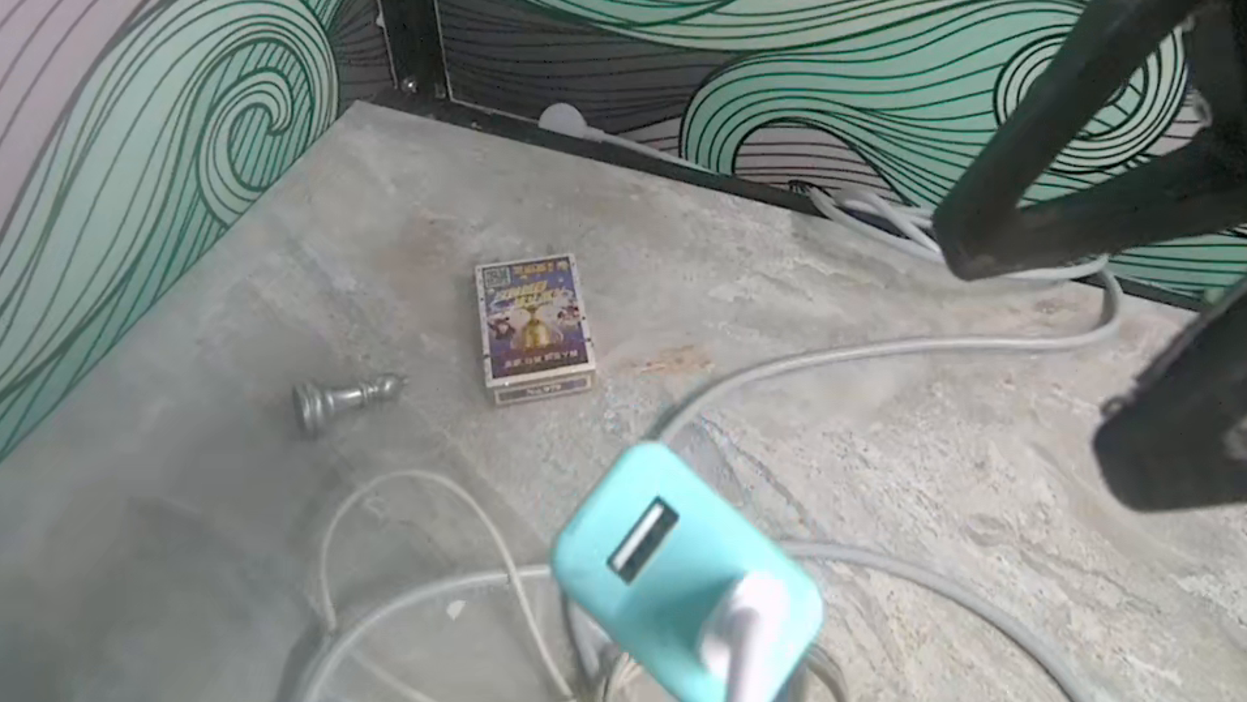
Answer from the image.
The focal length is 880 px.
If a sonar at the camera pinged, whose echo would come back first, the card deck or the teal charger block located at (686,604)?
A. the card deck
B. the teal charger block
B.
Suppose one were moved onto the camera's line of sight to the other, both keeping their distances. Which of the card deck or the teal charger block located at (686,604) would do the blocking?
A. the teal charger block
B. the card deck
A.
